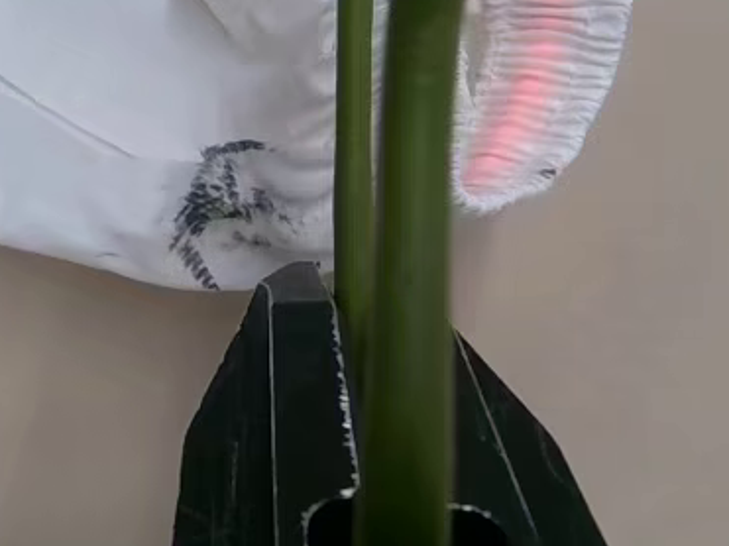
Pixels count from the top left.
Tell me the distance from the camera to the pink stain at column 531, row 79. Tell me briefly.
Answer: Depth: 5.7 inches.
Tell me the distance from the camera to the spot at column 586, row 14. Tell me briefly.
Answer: Depth: 5.7 inches.
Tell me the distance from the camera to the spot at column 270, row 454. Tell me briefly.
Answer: Depth: 2.5 inches.
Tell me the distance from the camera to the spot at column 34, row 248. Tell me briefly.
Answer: Depth: 5.7 inches.
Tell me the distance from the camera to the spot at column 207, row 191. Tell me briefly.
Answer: Depth: 4.7 inches.
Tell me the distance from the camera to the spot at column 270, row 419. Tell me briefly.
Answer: Depth: 2.6 inches.
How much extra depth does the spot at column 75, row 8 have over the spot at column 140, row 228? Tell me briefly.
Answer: Estimated 1.8 inches.
